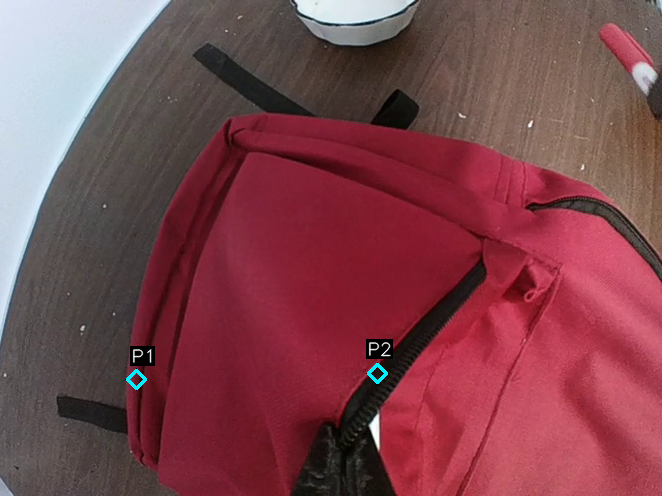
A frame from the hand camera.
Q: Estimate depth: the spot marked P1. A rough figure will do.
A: 20 cm
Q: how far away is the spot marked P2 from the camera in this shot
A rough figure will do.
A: 9 cm
